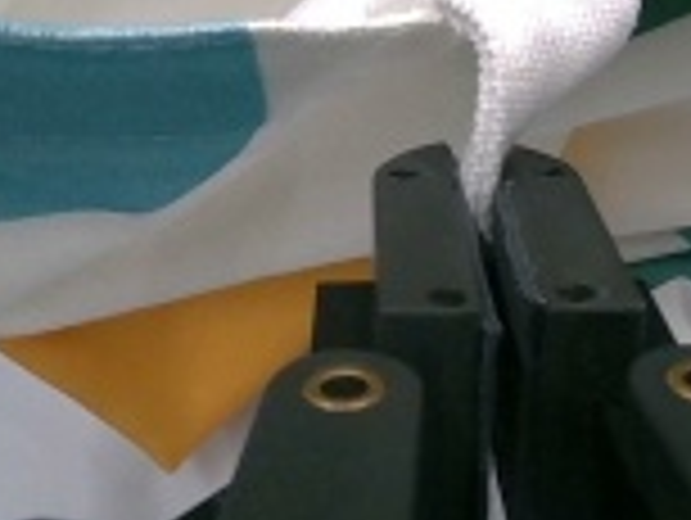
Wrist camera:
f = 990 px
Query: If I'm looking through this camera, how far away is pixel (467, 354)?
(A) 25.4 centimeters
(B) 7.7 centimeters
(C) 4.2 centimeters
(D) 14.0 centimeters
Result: B
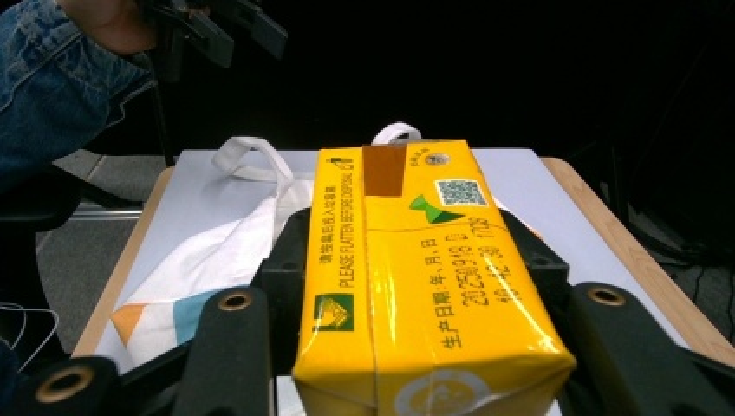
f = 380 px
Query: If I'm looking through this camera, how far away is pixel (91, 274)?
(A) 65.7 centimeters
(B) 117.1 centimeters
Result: B
